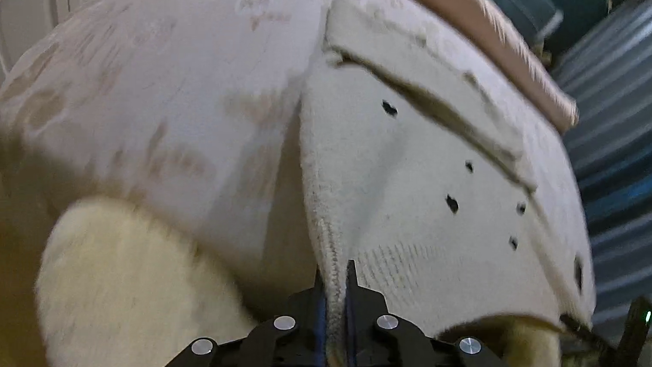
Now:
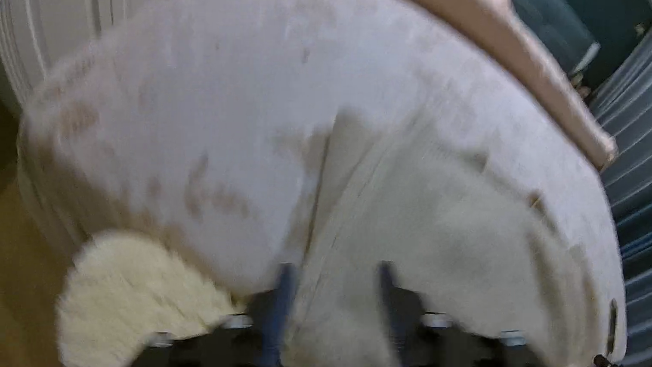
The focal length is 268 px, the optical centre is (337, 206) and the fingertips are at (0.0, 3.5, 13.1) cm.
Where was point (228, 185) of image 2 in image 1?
[185, 147]
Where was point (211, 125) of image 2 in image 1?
[168, 95]
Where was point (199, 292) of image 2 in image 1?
[165, 246]
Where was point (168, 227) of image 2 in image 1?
[132, 190]
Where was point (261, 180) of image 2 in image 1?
[215, 139]
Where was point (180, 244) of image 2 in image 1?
[143, 203]
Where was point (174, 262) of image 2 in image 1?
[139, 219]
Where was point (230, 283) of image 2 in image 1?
[192, 233]
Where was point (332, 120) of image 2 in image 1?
[279, 81]
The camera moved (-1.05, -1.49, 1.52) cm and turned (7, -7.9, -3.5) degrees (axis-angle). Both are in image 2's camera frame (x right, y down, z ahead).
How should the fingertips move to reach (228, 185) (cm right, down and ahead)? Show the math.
Match in image 1: (185, 147)
Lens distortion: too large to triangulate
Depth ≈ 18.8 cm
Right of the camera ≈ -8.2 cm
Down from the camera ≈ -1.5 cm
From the fingertips = (right, down, depth) − fingertips = (-8.2, -1.5, 18.8) − (0.0, 3.5, 13.1) = (-8.2, -5.0, 5.7) cm
Is that point where the fingertips would close? no
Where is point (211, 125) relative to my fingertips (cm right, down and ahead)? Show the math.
Match in image 1: (168, 95)
Lens distortion: too large to triangulate
Depth ≈ 20.2 cm
Right of the camera ≈ -10.8 cm
Down from the camera ≈ -6.9 cm
From the fingertips = (right, down, depth) − fingertips = (-10.8, -6.9, 20.2) − (0.0, 3.5, 13.1) = (-10.8, -10.4, 7.1) cm
Is that point where the fingertips would close? no
